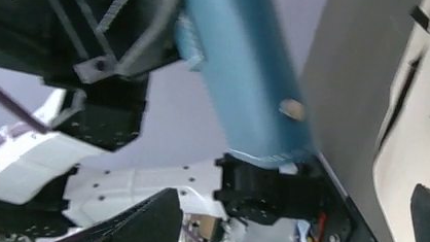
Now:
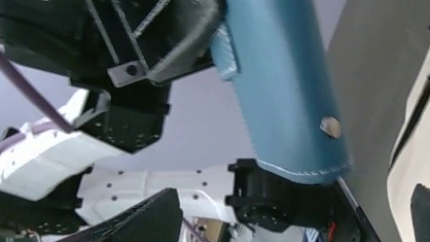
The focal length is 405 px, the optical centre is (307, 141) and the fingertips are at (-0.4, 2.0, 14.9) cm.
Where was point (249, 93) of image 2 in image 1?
[216, 81]
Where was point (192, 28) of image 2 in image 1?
[155, 18]
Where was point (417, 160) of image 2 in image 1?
[401, 147]
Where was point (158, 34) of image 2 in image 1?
[126, 28]
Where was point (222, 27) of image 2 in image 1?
[183, 15]
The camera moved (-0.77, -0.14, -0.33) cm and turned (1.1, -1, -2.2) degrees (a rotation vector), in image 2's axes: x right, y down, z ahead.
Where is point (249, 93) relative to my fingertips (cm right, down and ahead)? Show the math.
Same point in image 1: (216, 81)
Lens distortion: small
Corrected for the turn = (216, 81) rotated by (-1.1, 1, 2.2) degrees = (226, 86)
Parallax in x = 226 − 249 = -23 px
Pixels from centre = 226 − 307 = -81 px
Depth = (focal length × move right − pixels from centre × move ahead) ÷ parallax = (405 × (-0.77) − (-81) × (-0.33)) ÷ (-23) = (-311.85 − 26.73) ÷ (-23) = -338.58 ÷ (-23) = 14.7 cm
Right of the camera = (x − centre x) × depth ÷ focal length = (249 − 307) × 14.7 ÷ 405 = -2.1 cm
Down from the camera = (y − centre y) × depth ÷ focal length = (93 − 141) × 14.7 ÷ 405 = -1.7 cm
Offset = (right, down, depth) − fingertips = (-2.1, -1.7, 14.7) − (-0.4, 2.0, 14.9) = (-1.7, -3.7, -0.2) cm
Would the fingertips close on that exact spot? no
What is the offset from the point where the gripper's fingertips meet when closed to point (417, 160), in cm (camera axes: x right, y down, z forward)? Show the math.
Same point in image 1: (401, 147)
Lens distortion: small
Corrected for the turn = (401, 147) rotated by (-1.1, 1, 2.2) degrees = (408, 159)
Parallax in x = 408 − 417 = -9 px, too small to triangulate
Estimated depth ≈ 33.9 cm
Right of the camera = (x − centre x) × depth ÷ focal length = (417 − 307) × 33.9 ÷ 405 = 9.2 cm
Down from the camera = (y − centre y) × depth ÷ focal length = (160 − 141) × 33.9 ÷ 405 = 1.6 cm
Offset = (right, down, depth) − fingertips = (9.2, 1.6, 33.9) − (-0.4, 2.0, 14.9) = (9.6, -0.4, 19.0) cm
Would the fingertips close on that exact spot? no
